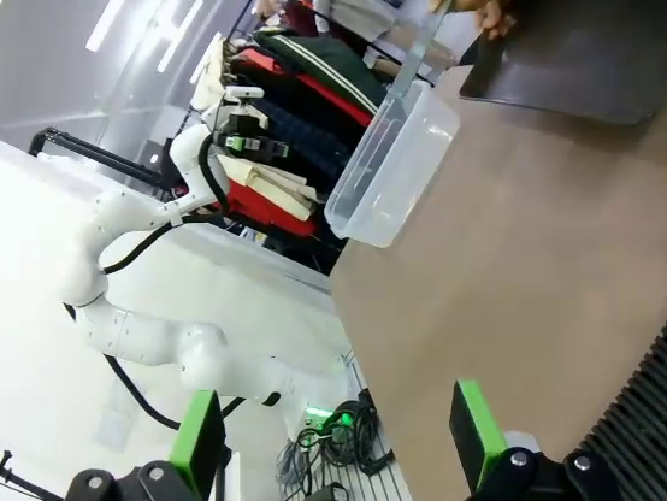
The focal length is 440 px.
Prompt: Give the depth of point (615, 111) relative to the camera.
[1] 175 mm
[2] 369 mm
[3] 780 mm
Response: [2]

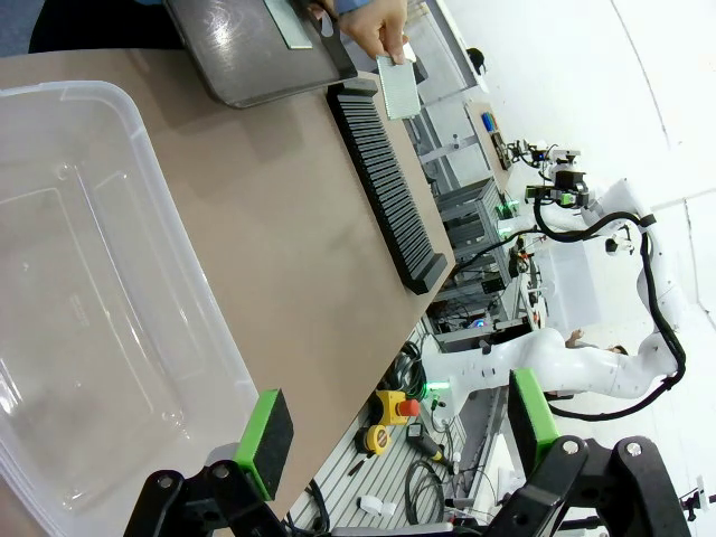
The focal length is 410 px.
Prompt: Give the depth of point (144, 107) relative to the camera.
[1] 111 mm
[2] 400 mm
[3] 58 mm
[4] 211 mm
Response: [2]

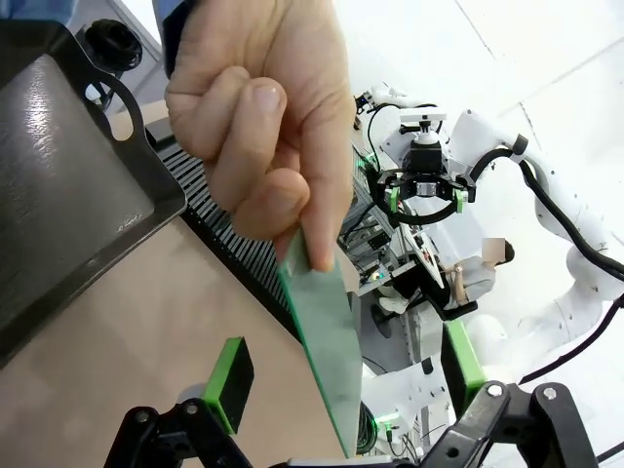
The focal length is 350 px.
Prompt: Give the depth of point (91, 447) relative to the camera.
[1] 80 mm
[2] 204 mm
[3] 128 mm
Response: [2]

